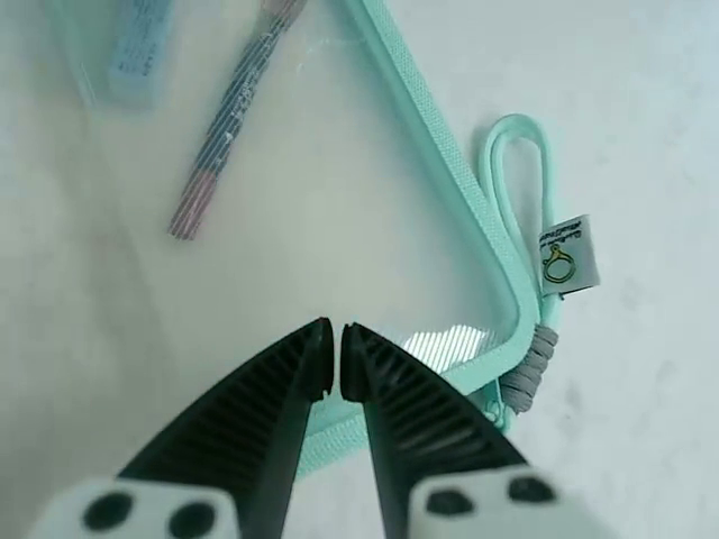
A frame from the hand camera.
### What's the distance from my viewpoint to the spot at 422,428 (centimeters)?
I'd say 9.5 cm.

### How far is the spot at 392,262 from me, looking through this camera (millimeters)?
Somewhere near 221 mm.

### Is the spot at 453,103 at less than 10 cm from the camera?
Nope.

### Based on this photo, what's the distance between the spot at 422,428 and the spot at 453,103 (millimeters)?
Straight line: 199 mm.

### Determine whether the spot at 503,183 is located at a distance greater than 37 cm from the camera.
Nope.

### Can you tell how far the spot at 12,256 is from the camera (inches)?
Estimated at 7.1 in.

